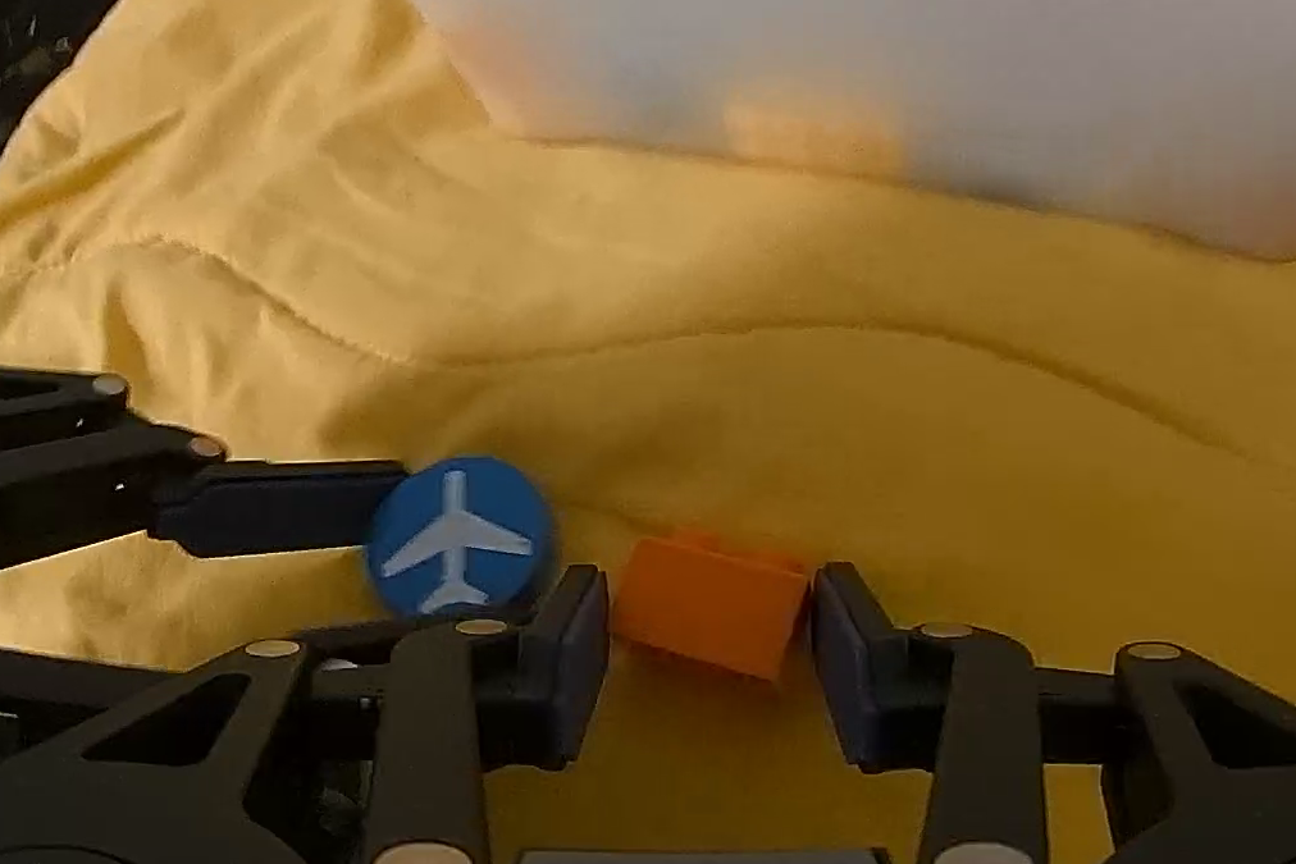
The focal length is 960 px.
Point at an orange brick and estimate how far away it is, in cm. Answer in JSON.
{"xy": [689, 594], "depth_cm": 16.0}
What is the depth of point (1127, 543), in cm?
16.2
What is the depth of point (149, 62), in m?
0.309
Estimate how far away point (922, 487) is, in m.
0.176
